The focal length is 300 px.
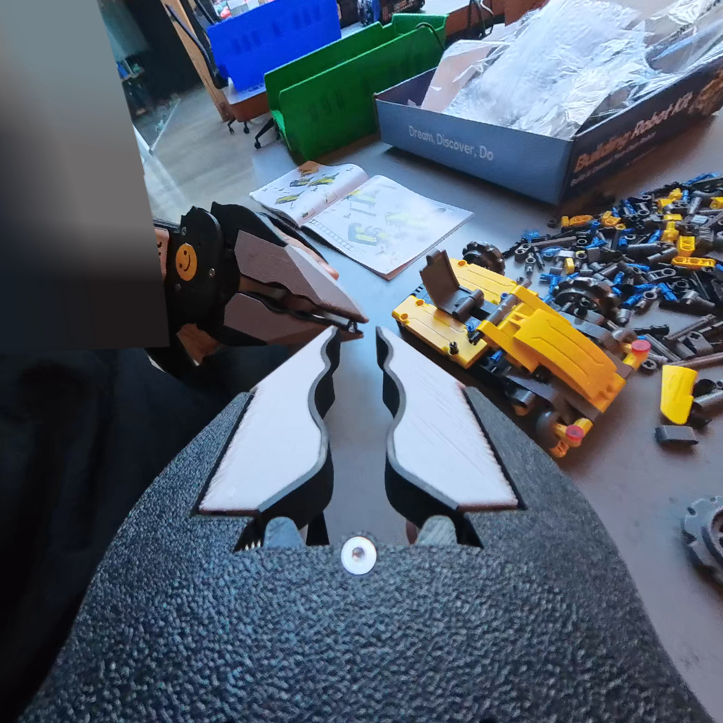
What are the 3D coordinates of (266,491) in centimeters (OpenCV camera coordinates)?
(-2.1, 2.8, 6.6)

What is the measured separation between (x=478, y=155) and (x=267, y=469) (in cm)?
39.1

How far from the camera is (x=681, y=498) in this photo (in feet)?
0.49

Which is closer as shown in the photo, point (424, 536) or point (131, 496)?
point (424, 536)

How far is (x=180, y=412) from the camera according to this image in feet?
0.94

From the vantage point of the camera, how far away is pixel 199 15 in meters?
3.10

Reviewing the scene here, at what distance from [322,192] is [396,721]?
18.73 inches

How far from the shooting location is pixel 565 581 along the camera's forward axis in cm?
5.2

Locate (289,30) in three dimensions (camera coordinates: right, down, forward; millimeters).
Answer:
(-155, -709, 650)

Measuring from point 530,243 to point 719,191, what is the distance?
143 mm

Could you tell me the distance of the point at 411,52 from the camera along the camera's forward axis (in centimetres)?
46.8

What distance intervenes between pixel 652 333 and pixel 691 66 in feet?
0.83

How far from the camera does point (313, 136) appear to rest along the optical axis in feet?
1.68

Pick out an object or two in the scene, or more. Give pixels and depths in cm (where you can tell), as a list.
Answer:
- blue cardboard box (489, 152): 31.7 cm
- dark table (606, 508)
- grey toothed wheel (708, 536): 12.9 cm
- open instruction booklet (371, 223): 36.4 cm
- half-built yellow vehicle model (528, 344): 16.6 cm
- yellow curved panel (676, 391): 17.1 cm

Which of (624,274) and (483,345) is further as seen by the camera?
(624,274)

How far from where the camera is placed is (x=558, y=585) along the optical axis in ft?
0.17

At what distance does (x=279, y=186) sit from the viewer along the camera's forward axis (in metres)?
0.50
